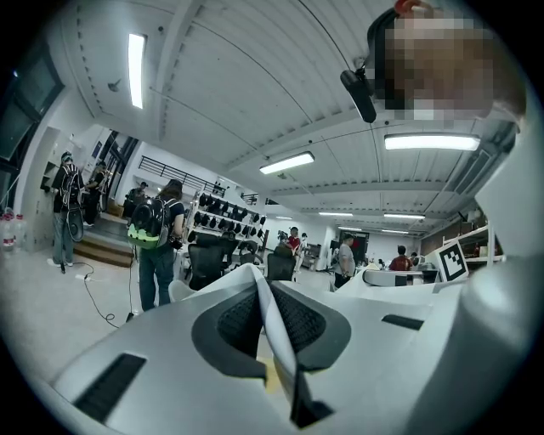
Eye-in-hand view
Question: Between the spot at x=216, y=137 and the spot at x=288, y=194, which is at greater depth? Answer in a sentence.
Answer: For the spot at x=216, y=137 versus the spot at x=288, y=194, the deeper object is the spot at x=288, y=194.

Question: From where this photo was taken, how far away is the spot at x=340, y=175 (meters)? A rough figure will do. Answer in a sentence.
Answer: The spot at x=340, y=175 is at a depth of 2.6 m.

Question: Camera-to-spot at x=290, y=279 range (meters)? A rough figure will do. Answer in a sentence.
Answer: The range from the camera to the spot at x=290, y=279 is 2.0 m.

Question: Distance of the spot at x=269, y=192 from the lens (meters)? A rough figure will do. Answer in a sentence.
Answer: The range from the camera to the spot at x=269, y=192 is 4.6 m.

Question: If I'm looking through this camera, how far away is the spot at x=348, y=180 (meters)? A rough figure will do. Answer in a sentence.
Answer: By my estimate, the spot at x=348, y=180 is 2.7 m from the camera.

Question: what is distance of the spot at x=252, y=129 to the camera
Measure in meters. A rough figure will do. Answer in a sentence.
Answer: The spot at x=252, y=129 appears at a camera distance of 1.9 m.

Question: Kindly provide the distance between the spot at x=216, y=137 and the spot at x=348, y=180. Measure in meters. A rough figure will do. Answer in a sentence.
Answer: The real-world distance between the spot at x=216, y=137 and the spot at x=348, y=180 is approximately 3.1 m.

